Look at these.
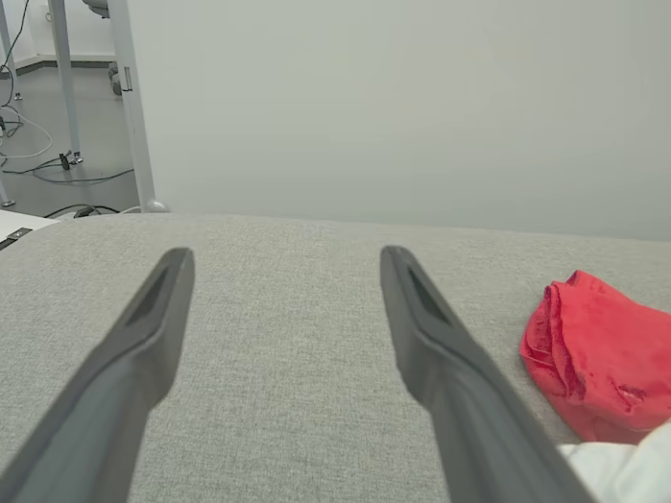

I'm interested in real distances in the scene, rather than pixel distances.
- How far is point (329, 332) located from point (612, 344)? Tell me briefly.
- The distance separating point (329, 332) and point (612, 344) is roughly 6.2 inches.
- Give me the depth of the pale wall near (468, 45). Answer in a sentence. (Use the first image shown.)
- The pale wall near (468, 45) has a depth from the camera of 22.9 inches.
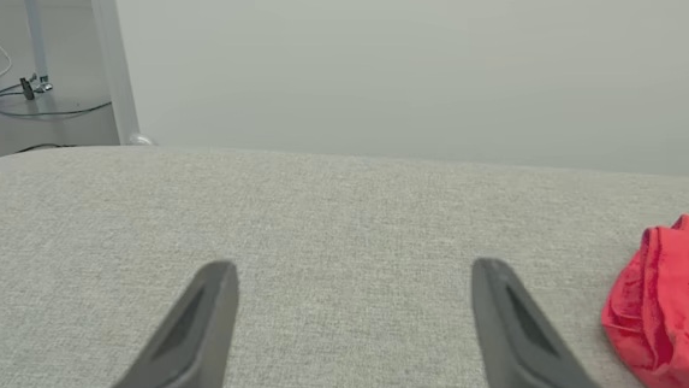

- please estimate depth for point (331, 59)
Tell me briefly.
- Point (331, 59) is at a depth of 25.4 inches.
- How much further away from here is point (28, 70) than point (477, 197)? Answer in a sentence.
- Point (28, 70) is more remote from the camera than point (477, 197) by 51.4 inches.
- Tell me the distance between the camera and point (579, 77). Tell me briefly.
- Point (579, 77) sits 24.2 inches from the camera.
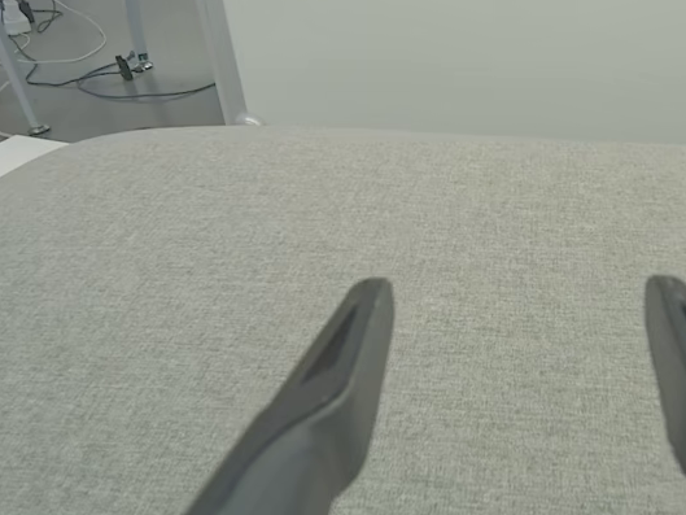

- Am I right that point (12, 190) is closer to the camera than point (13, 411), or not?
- No
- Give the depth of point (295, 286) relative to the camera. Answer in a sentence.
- From the viewpoint of this photo, point (295, 286) is 11.3 inches away.
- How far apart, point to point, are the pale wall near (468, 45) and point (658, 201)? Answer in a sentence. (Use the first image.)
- Measured in 3D, the distance from the pale wall near (468, 45) to point (658, 201) is 13.2 inches.
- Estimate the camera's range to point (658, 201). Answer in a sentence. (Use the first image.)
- From the look of it, point (658, 201) is 26.6 inches from the camera.
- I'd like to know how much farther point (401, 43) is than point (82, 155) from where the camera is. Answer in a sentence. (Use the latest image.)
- Along the optical axis, point (401, 43) is offset behind point (82, 155) by 7.1 inches.
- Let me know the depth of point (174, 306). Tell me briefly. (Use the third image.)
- Measured from the camera, point (174, 306) is 11.3 inches away.
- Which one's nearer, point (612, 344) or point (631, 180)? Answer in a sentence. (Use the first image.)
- Weighing point (612, 344) against point (631, 180) for camera distance, the nearer is point (612, 344).
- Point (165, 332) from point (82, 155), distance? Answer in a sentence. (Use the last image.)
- Taking depth into account, point (165, 332) and point (82, 155) are 8.7 inches apart.
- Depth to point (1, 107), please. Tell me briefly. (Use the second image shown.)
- The scene depth at point (1, 107) is 57.9 inches.
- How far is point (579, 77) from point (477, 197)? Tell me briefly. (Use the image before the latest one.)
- Point (579, 77) and point (477, 197) sit about 12.2 inches from each other.
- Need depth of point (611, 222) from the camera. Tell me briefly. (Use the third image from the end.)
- The distance from the camera to point (611, 222) is 27.3 inches.
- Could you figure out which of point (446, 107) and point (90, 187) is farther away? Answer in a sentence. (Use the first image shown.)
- Of the pair point (446, 107) and point (90, 187), the one farther out is point (90, 187).
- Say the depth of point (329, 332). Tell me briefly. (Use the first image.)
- From the lens, point (329, 332) is about 12.2 inches away.
